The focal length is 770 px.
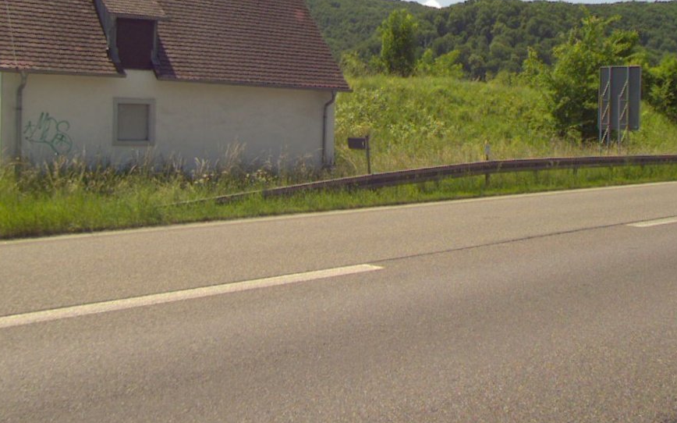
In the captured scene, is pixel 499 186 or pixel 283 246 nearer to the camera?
pixel 283 246

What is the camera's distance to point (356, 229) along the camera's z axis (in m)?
11.5

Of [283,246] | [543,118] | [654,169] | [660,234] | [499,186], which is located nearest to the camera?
[283,246]

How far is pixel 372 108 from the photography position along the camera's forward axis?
112 ft

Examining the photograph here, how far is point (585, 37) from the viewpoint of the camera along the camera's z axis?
32.7 metres

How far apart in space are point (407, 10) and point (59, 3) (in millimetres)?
26601

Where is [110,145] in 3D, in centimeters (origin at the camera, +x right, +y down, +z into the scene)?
(-590, -162, 1962)

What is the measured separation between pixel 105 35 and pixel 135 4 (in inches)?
43.6

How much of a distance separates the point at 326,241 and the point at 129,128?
11.3m

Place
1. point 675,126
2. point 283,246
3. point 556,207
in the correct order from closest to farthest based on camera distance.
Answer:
point 283,246, point 556,207, point 675,126

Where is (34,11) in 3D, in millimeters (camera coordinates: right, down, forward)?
(-7691, -4843, 18804)

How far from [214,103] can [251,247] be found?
1222cm

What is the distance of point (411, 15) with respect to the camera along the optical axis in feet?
143

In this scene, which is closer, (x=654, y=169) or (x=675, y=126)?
(x=654, y=169)

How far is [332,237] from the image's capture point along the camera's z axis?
10734 mm

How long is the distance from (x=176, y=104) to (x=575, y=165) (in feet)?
36.4

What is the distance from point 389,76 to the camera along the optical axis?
38483 millimetres

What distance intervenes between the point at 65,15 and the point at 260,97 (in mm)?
5851

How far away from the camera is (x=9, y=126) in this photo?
1802 cm

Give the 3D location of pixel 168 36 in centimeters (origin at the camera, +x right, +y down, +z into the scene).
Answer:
(-472, -464, 2078)

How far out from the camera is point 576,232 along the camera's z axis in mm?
11564

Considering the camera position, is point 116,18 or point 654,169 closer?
point 116,18

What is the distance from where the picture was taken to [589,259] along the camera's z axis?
9155 millimetres
